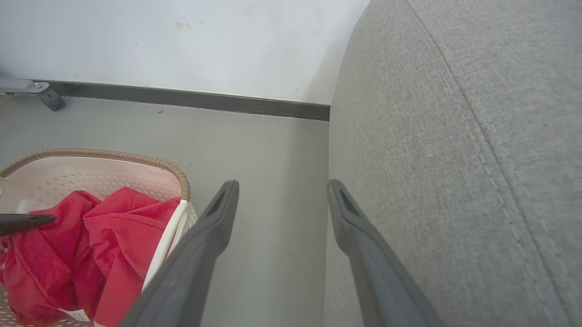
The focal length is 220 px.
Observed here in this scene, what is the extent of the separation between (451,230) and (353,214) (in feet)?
0.15

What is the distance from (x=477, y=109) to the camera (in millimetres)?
107

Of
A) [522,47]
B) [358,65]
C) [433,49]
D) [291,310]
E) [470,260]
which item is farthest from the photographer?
[291,310]

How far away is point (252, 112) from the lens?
58.5cm

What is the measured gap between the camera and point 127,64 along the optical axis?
0.53 meters

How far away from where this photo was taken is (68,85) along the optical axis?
0.60 meters

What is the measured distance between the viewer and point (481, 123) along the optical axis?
102mm

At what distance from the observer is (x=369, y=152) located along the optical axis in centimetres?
17.1

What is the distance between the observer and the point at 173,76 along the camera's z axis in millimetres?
541

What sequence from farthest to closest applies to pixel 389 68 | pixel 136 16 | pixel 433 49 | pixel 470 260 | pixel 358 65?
pixel 136 16, pixel 358 65, pixel 389 68, pixel 433 49, pixel 470 260

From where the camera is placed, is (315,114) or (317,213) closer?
(317,213)

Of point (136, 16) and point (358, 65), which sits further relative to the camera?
point (136, 16)

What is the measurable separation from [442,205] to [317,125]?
491 mm

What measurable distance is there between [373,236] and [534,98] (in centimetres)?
10.2

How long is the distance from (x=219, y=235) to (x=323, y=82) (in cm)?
47.9

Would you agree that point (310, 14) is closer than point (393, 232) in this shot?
No

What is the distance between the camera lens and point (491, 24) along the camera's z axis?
13.5cm

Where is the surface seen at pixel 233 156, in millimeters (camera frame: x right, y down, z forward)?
(-135, -58, 513)

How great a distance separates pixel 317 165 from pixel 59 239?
0.44 meters

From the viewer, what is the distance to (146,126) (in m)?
0.56

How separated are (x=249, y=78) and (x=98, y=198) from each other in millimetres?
384

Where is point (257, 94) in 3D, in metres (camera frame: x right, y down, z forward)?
(-0.085, -0.213, 0.542)

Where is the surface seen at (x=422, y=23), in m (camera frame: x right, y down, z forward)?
(0.102, -0.125, 0.171)
